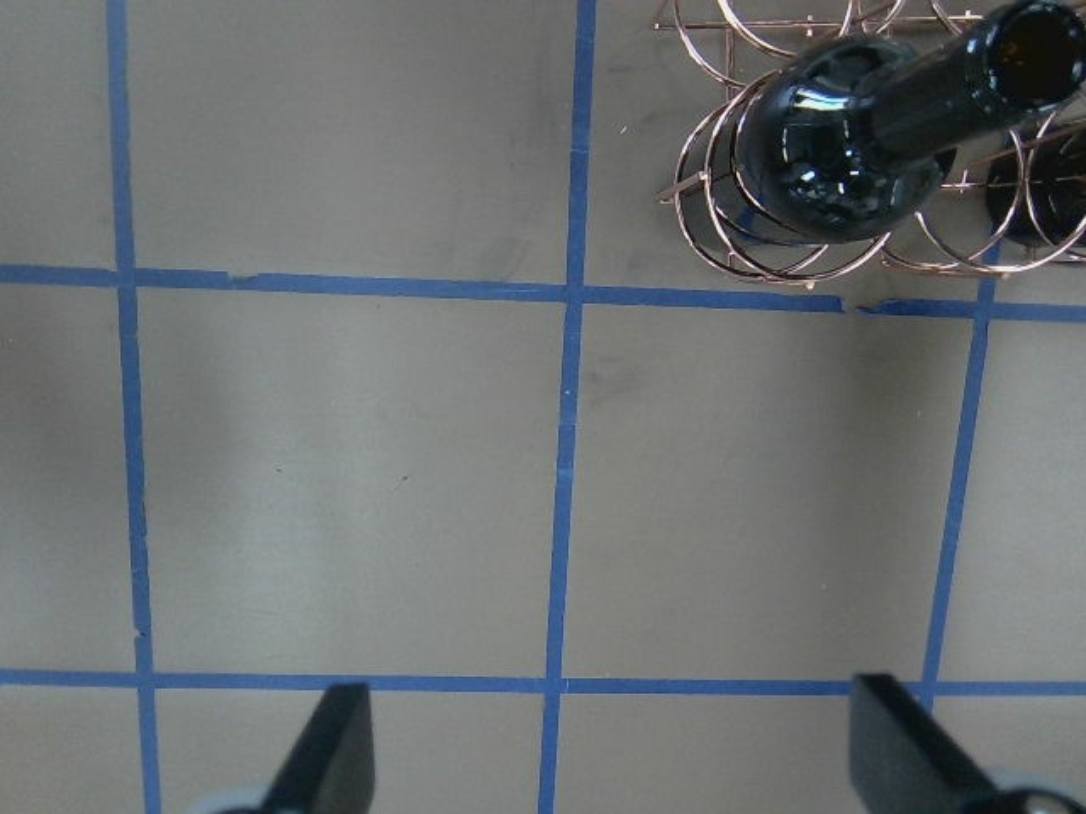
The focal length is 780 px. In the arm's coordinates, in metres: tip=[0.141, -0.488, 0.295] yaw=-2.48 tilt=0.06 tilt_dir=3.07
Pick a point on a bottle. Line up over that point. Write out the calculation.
Bottle: pixel (845, 139)
Going straight down, the gripper lands at: (547, 441)
Gap right in the image ≈ 0.092 m
Gap up in the image ≈ 0.131 m
Image right, in the arm's axes = (cos(yaw), sin(yaw)) = (cos(-2.48), sin(-2.48)) = (-0.789, -0.614)
Image up, in the arm's axes = (-sin(yaw), cos(yaw)) = (0.614, -0.789)
Move = gap right · image right + gap up · image up = 0.092 · (-0.789, -0.614) + 0.131 · (0.614, -0.789) = (0.008, -0.160) m
Target = tip + move = (0.141, -0.488) + (0.008, -0.160) = (0.149, -0.648) m
Length of the move = √(0.008² + (-0.160)²) = 0.160 m
Lined up already (within 0.02 m)? 0.160 ≥ 0.02, so no
